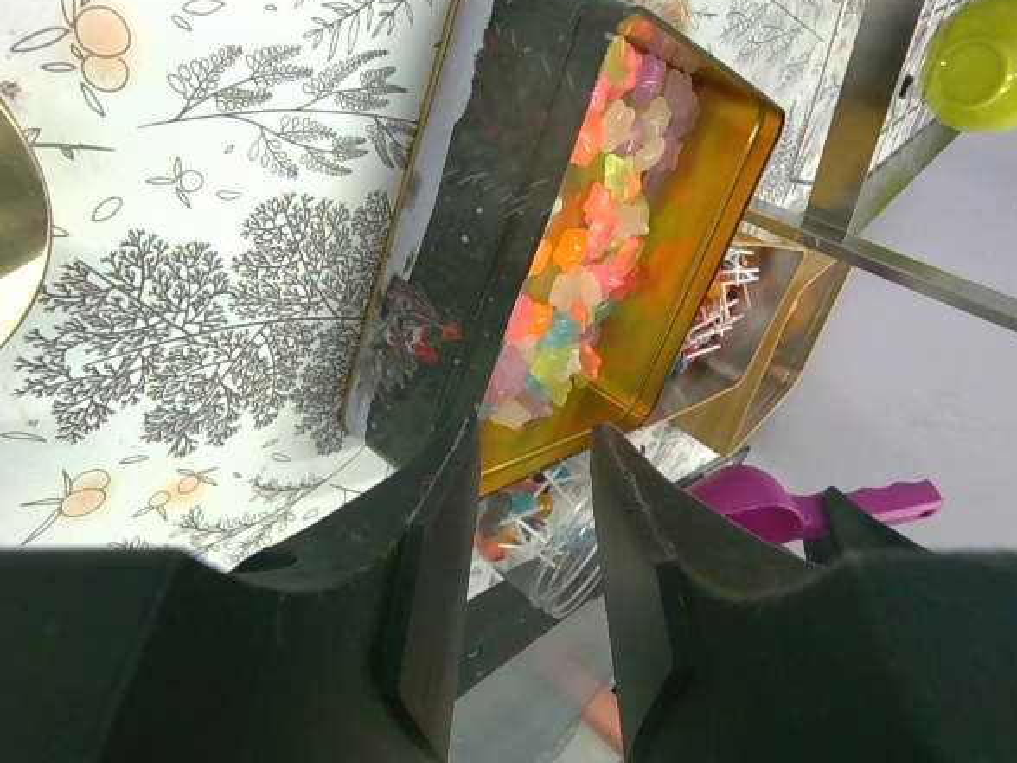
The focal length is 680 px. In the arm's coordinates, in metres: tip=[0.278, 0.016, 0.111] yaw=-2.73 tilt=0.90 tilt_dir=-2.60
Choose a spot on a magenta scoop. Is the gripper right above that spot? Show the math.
Magenta scoop: at (744, 493)
Spot straight below the gripper: (270, 265)
Offset right in the image ≈ 0.180 m
Offset up in the image ≈ -0.219 m
Image right, in the arm's axes = (cos(yaw), sin(yaw)) = (cos(-2.73), sin(-2.73)) = (-0.916, -0.400)
Image up, in the arm's axes = (-sin(yaw), cos(yaw)) = (0.400, -0.916)
Move = offset right × image right + offset up × image up = 0.180 × (-0.916, -0.400) + (-0.219) × (0.400, -0.916) = (-0.252, 0.129) m
Target = tip + move = (0.278, 0.016) + (-0.252, 0.129) = (0.026, 0.145) m
Distance to move = √((-0.252)² + 0.129²) = 0.283 m
Lined up (within 0.02 m)? 0.283 ≥ 0.02, so no
